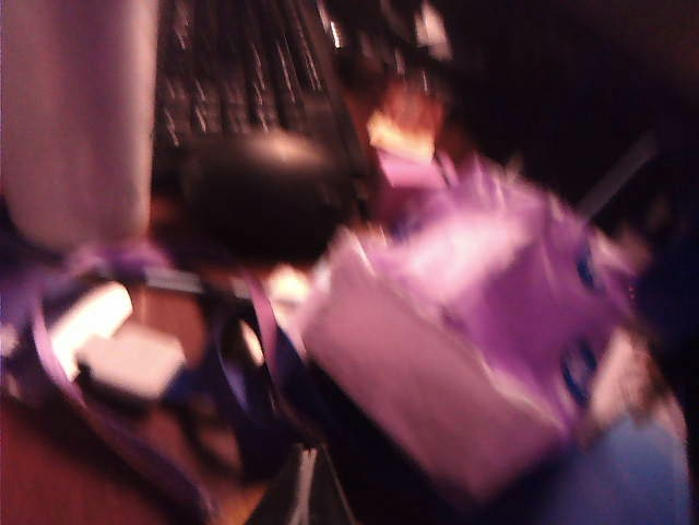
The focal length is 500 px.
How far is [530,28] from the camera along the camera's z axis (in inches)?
18.31

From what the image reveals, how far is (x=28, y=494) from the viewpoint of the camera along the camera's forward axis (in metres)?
0.17

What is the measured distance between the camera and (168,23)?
41.0cm

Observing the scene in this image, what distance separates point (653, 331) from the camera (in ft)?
0.98

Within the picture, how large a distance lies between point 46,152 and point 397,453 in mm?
191

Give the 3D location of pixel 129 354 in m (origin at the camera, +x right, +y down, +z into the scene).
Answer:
(-0.094, 0.039, 0.208)

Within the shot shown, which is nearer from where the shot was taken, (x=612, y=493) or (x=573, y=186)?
(x=612, y=493)

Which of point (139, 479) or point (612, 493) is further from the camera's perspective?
point (612, 493)

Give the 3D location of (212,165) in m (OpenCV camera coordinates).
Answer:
(-0.077, -0.051, 0.266)

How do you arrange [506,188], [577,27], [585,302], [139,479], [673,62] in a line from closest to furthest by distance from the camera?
[139,479]
[585,302]
[506,188]
[673,62]
[577,27]

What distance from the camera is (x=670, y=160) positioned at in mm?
302

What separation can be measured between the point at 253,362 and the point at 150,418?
4.5 cm

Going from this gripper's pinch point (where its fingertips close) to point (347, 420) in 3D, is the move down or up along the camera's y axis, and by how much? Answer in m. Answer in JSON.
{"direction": "down", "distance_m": 0.029}

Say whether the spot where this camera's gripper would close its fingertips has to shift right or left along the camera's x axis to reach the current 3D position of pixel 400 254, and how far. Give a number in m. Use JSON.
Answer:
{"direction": "right", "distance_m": 0.026}

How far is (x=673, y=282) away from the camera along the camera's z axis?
31.9 cm

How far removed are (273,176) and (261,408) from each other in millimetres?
128

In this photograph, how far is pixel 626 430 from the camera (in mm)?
246

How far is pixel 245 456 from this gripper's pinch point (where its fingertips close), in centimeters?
11.5

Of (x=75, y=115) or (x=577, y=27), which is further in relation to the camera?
(x=577, y=27)

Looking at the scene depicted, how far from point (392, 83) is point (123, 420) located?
38.3 centimetres

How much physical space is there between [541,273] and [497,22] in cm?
38.7

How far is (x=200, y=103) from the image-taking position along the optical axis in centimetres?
33.1

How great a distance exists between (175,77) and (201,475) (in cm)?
27.5

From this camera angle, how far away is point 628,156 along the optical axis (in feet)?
1.01

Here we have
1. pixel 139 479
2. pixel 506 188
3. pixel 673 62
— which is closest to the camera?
pixel 139 479

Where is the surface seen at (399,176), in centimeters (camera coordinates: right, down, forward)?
(2.8, -5.4, 31.6)

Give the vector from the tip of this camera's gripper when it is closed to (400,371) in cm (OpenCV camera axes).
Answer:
(2.5, 0.3, 8.5)
